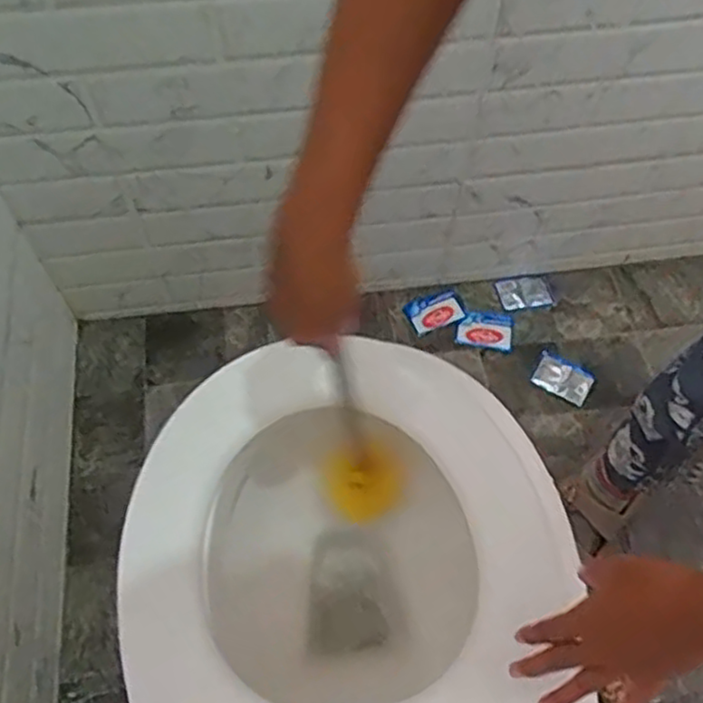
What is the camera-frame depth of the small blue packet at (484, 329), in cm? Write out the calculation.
Edges: (457, 326), (512, 335)
Real span across the line of sight ≈ 9.3 cm
Span in the image = √((512 − 457)² + (335 − 326)²) = 56 px
Focal length ≈ 700 px
Depth = focal length × real span ÷ span in the image = 700 × 9.3 ÷ 56 = 116.3 cm
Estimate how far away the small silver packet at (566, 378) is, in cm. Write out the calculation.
Edges: (537, 364), (590, 392)
Real span across the line of sight ≈ 9.6 cm
Span in the image = √((590 − 537)² + (392 − 364)²) = 60 px
Depth = focal length × real span ÷ span in the image = 700 × 9.6 ÷ 60 = 112.0 cm
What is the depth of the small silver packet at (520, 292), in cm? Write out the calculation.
Edges: (497, 296), (551, 289)
Real span across the line of sight ≈ 9.1 cm
Span in the image = √((551 − 497)² + (296 − 289)²) = 54 px
Depth = focal length × real span ÷ span in the image = 700 × 9.1 ÷ 54 = 118.0 cm
